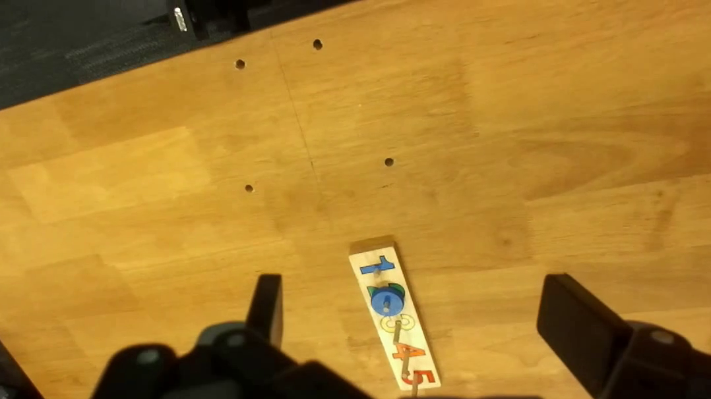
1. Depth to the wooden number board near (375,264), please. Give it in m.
0.539 m
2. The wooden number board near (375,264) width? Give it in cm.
5.6 cm
